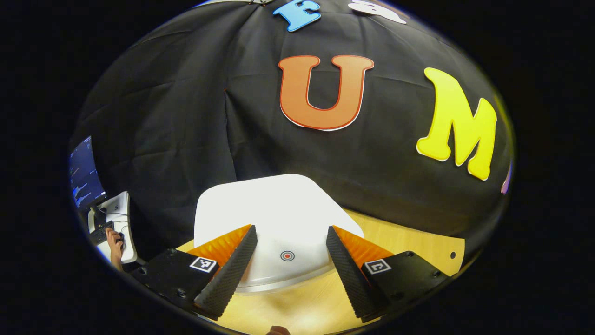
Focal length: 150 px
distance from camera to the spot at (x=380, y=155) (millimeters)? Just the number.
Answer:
377
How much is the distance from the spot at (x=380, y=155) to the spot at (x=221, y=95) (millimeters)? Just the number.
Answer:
671
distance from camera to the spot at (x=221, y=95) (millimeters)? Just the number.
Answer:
505
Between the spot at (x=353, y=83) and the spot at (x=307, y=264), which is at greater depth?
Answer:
spot at (x=353, y=83)
